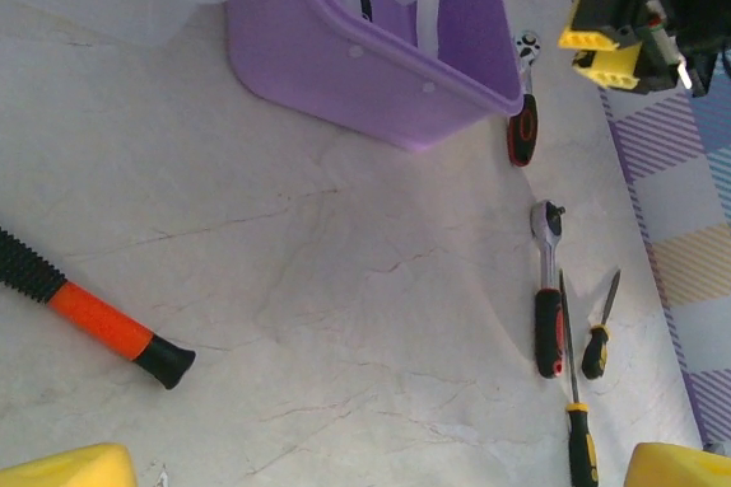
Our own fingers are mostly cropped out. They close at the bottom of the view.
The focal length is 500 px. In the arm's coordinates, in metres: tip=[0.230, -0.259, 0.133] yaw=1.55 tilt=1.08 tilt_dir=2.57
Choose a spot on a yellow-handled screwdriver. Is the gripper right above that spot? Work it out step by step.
Yellow-handled screwdriver: at (582, 448)
Going straight down, the gripper lands at: (144, 482)
Gap right in the picture ≈ 0.297 m
Gap up in the picture ≈ 0.025 m
Picture right, in the arm's axes = (cos(yaw), sin(yaw)) = (cos(1.55), sin(1.55)) = (0.021, 1.000)
Picture up, in the arm's axes = (-sin(yaw), cos(yaw)) = (-1.000, 0.021)
Move = gap right × picture right + gap up × picture up = 0.297 × (0.021, 1.000) + 0.025 × (-1.000, 0.021) = (-0.019, 0.298) m
New position = tip + move = (0.230, -0.259) + (-0.019, 0.298) = (0.211, 0.039) m
Length of the move = √((-0.019)² + 0.298²) = 0.299 m
Lined up (within 0.02 m)? 0.299 ≥ 0.02, so no
